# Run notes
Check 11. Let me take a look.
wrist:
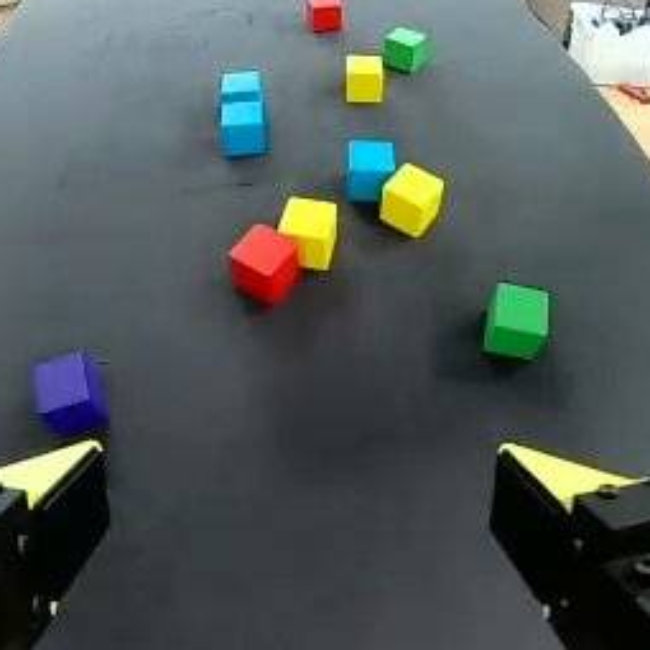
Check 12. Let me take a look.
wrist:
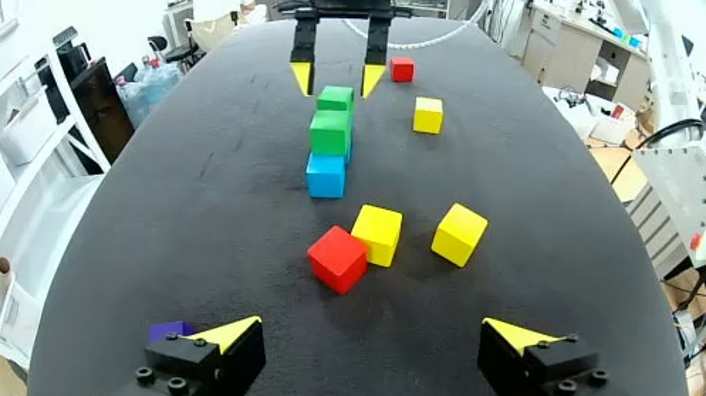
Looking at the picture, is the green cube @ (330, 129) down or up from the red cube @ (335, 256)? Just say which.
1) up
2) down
1
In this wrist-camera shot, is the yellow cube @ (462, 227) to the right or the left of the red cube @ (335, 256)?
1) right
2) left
1
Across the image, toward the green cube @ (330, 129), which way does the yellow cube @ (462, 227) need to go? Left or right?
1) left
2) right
1
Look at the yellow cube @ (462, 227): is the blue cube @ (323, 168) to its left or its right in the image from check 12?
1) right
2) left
2
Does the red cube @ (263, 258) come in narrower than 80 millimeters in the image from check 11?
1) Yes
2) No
1
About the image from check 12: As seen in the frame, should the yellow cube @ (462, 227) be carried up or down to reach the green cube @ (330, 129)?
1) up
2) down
1
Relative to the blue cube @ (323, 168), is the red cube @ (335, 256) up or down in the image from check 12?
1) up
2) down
2
